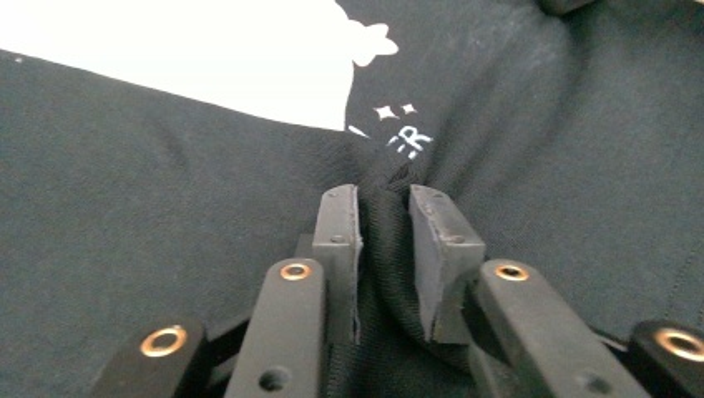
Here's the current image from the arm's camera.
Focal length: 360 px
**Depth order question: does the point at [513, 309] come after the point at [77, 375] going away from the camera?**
no

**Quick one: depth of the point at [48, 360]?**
8.9 centimetres

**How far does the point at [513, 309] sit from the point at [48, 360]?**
10.9 centimetres

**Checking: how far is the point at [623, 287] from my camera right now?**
9.8 centimetres

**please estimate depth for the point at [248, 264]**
10.1 centimetres

